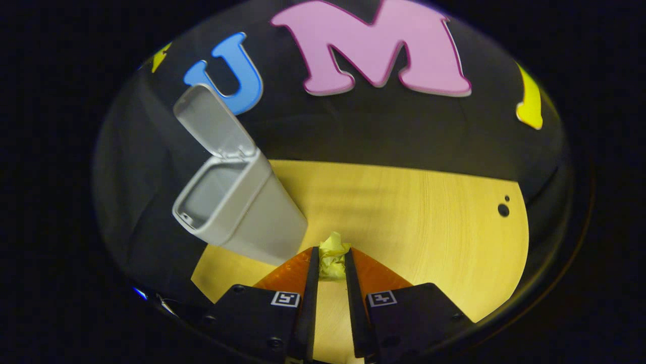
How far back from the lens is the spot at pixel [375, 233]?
About 0.377 metres.
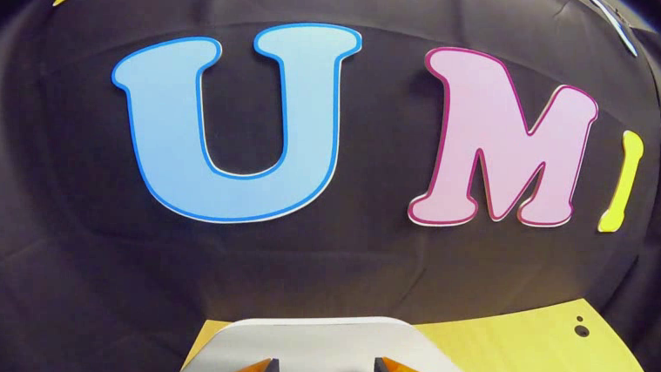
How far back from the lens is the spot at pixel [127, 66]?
About 0.296 metres.
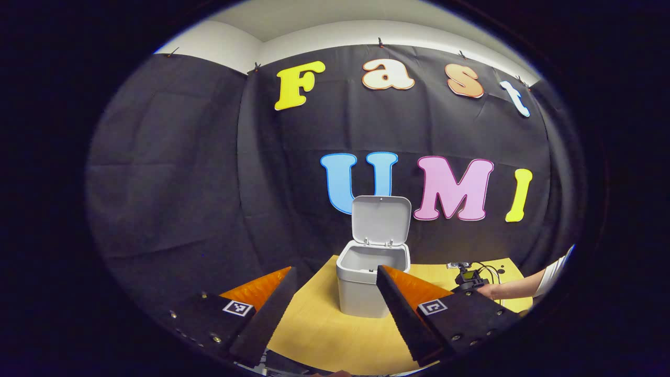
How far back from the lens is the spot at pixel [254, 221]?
About 0.849 metres.
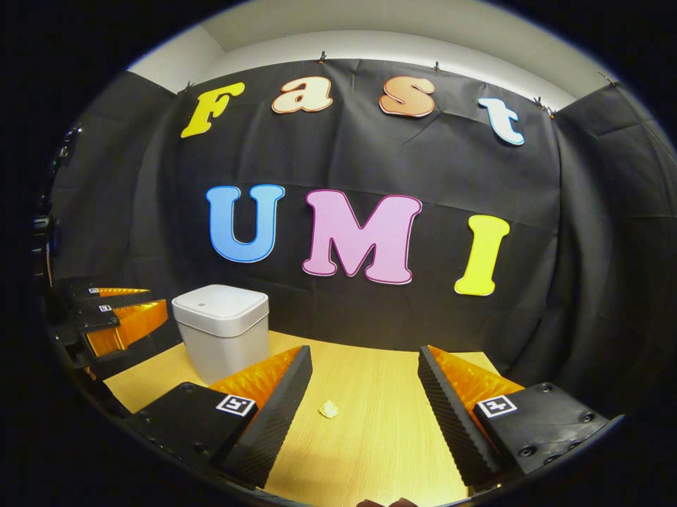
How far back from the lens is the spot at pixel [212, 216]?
About 0.786 metres.
